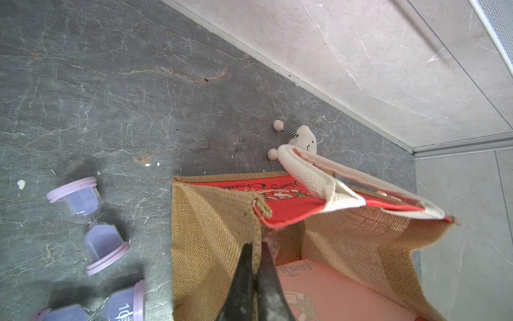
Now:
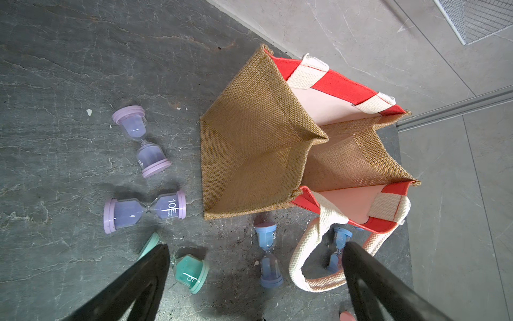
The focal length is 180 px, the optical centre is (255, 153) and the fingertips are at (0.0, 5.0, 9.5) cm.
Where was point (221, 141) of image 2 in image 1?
[193, 222]
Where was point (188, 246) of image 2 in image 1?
out of view
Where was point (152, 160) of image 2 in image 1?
[103, 253]
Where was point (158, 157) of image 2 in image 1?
[112, 246]
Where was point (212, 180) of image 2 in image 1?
[181, 272]
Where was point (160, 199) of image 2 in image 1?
[110, 300]
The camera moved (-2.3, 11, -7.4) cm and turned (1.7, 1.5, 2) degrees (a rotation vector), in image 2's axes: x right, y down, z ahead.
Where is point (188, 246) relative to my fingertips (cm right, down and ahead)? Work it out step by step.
In image 1: out of view, so can't triangulate
Estimated depth ≈ 30.7 cm
Right of the camera ≈ -11.6 cm
Down from the camera ≈ 14.8 cm
From the fingertips = (right, down, depth) - fingertips = (-11.6, 14.8, 30.7) - (0.0, 5.0, 9.5) = (-11.6, 9.8, 21.2) cm
Between the fingers? no
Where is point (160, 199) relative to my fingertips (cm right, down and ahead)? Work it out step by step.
In image 1: (110, 300)
Lens distortion: small
Corrected for the turn = (110, 300) rotated by (-1.7, -1.5, -2) degrees = (104, 318)
Shift in y = 318 - 199 = 119 px
Pixels from centre = 318 - 153 = 165 px
Depth = (focal length × move down - pixels from centre × move ahead) / shift = (180 × 11 - 165 × (-7.4)) / 119 = (1980 - (-1221)) / 119 = 3201 / 119 = 26.9 cm
Right of the camera ≈ -14.3 cm
Down from the camera ≈ 6.4 cm
From the fingertips = (right, down, depth) - fingertips = (-14.3, 6.4, 26.9) - (0.0, 5.0, 9.5) = (-14.3, 1.4, 17.4) cm
Between the fingers? no
